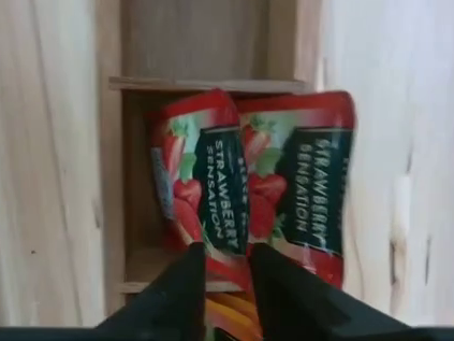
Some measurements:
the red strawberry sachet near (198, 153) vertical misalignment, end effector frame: 2.6 cm up.
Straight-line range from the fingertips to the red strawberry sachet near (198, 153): 3.8 cm.
